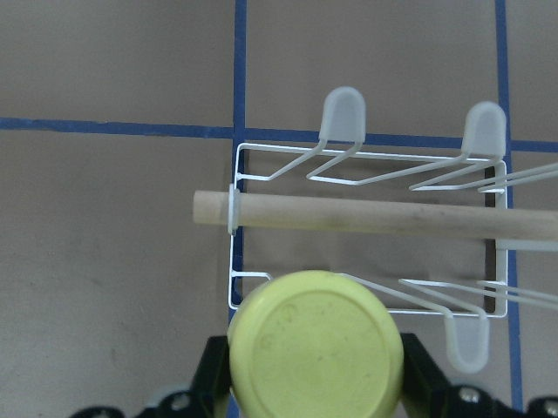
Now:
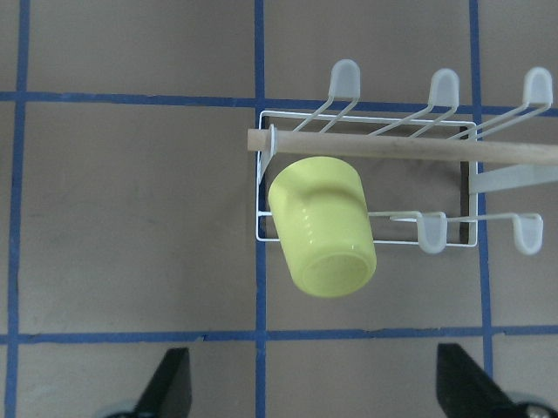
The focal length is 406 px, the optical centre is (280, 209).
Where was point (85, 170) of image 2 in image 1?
[15, 215]
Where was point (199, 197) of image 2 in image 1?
[158, 250]
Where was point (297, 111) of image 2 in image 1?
[285, 144]
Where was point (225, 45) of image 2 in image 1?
[197, 62]
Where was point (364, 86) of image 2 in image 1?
[369, 118]
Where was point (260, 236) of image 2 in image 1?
[234, 302]
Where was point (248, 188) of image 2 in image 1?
[221, 239]
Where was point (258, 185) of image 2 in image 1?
[232, 237]
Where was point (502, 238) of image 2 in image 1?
[537, 304]
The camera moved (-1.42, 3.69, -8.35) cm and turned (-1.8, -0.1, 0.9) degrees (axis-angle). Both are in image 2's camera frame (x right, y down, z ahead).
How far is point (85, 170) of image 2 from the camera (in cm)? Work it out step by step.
Match in image 1: (15, 215)
Lens distortion: small
Without the rotation = (15, 215) rotated by (1.8, 0.1, -0.9) degrees = (16, 206)
Shift in x = 16 - 85 = -69 px
Pixels from centre = 16 - 280 = -264 px
Depth = (focal length * move right - pixels from centre * move ahead) / shift = (406 * (-1.42) - (-264) * (-8.35)) / (-69) = (-576.52 - 2204.4) / (-69) = -2780.92 / (-69) = 40.3 cm
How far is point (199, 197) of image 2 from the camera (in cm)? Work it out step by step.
Match in image 1: (158, 250)
Lens distortion: small
Without the rotation = (158, 250) rotated by (1.8, 0.1, -0.9) degrees = (160, 239)
Shift in y = 239 - 197 = 42 px
Pixels from centre = 239 - 209 = 30 px
Depth = (focal length * move down - pixels from centre * move ahead) / shift = (406 * 3.69 - 30 * (-8.35)) / 42 = (1498.14 - (-250.5)) / 42 = 1748.64 / 42 = 41.6 cm
